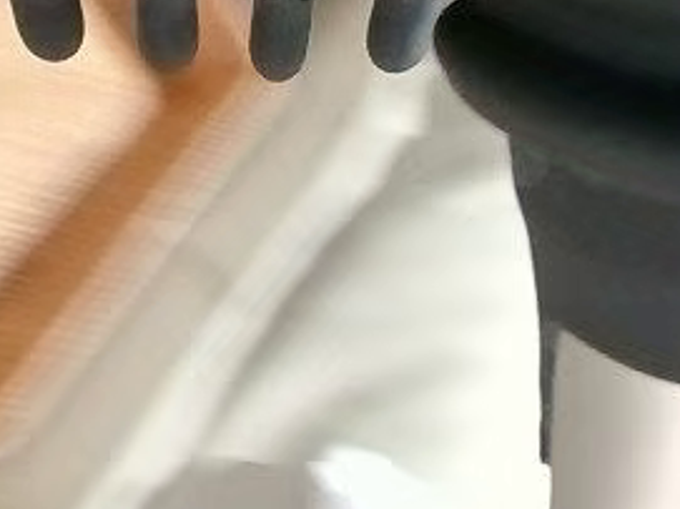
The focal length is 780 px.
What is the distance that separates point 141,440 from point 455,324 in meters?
0.215

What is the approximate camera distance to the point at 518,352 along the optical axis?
0.519m

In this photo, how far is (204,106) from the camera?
23.48 inches

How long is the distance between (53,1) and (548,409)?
125 mm

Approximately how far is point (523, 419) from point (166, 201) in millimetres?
260

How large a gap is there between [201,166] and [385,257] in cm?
14.8

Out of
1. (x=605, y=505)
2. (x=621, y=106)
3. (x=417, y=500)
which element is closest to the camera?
(x=621, y=106)

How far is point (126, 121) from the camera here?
1.916 ft

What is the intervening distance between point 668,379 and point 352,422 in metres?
0.432

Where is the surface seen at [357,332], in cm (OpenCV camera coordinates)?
(1.0, 5.2, 53.3)

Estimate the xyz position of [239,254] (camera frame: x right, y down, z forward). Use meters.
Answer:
(-0.073, 0.000, 0.552)

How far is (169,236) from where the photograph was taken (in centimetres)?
51.8

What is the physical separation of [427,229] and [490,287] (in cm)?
6.7

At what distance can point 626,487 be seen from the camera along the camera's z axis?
0.072m

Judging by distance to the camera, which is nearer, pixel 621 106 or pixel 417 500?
pixel 621 106

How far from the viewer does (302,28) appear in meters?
0.171

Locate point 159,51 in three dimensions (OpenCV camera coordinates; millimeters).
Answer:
(-44, -50, 183)

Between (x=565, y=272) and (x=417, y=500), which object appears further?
(x=417, y=500)

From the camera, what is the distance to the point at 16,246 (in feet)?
1.684

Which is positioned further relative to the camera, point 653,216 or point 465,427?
point 465,427

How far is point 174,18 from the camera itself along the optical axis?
17.3cm

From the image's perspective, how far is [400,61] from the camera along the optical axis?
6.31 inches

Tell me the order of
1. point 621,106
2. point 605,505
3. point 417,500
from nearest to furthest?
point 621,106 → point 605,505 → point 417,500
